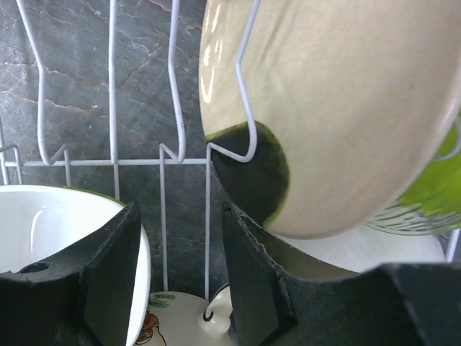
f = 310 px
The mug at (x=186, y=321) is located 9 cm from the end effector's fingertips.
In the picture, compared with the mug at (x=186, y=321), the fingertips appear higher.
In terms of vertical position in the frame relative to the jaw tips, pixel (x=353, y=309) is further down.
